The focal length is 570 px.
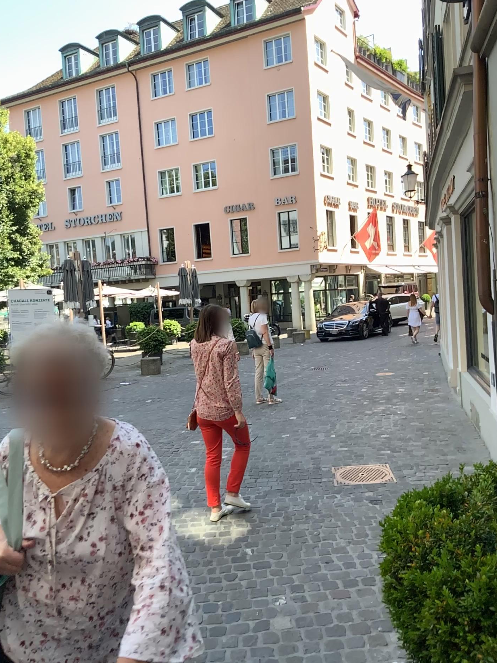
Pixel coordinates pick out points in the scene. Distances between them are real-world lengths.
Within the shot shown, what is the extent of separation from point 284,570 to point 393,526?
6.98 ft

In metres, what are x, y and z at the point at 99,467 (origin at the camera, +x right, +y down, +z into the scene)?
(-0.35, 0.32, 1.33)

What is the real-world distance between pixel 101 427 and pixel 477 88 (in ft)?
13.8

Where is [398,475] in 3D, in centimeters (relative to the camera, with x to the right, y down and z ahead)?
(124, 119, 467)

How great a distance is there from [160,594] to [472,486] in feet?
2.71

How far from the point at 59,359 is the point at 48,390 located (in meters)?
0.07

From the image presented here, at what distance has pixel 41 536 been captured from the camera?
1321mm

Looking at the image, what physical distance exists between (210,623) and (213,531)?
1195 mm

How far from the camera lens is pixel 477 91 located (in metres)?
4.35

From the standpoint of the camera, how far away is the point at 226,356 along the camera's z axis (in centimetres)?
417

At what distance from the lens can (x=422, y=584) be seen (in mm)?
1182

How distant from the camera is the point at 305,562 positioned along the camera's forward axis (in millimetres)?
3360

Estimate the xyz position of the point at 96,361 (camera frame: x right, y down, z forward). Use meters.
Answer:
(-0.36, 0.07, 1.33)

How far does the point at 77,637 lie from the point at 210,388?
287cm

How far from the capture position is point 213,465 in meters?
4.28

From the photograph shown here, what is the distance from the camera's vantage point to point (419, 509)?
138 centimetres

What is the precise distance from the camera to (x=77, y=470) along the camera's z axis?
4.36 feet

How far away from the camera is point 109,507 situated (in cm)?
131
